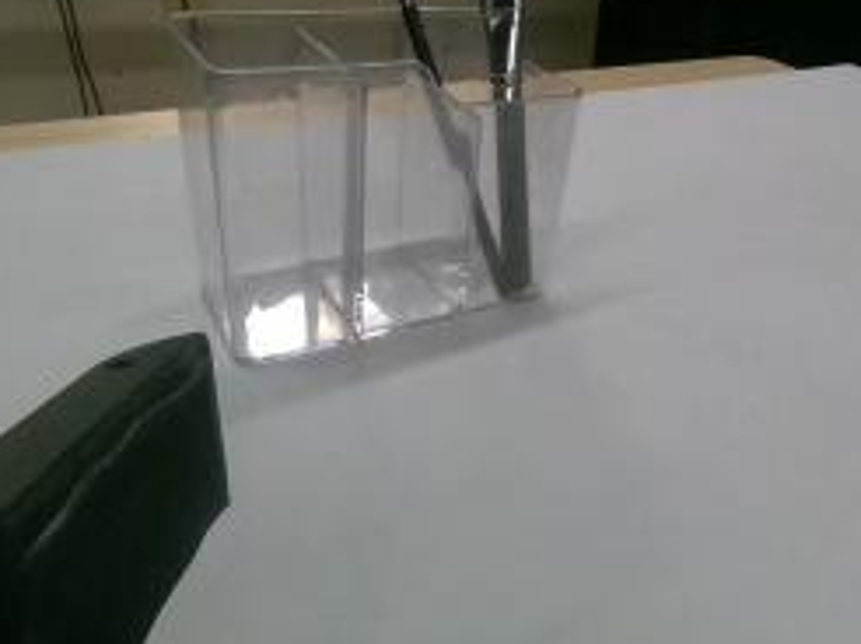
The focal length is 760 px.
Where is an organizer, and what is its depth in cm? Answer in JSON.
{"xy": [372, 180], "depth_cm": 24.0}
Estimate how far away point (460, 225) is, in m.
0.268
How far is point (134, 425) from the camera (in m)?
0.072
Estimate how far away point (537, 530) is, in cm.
21.4
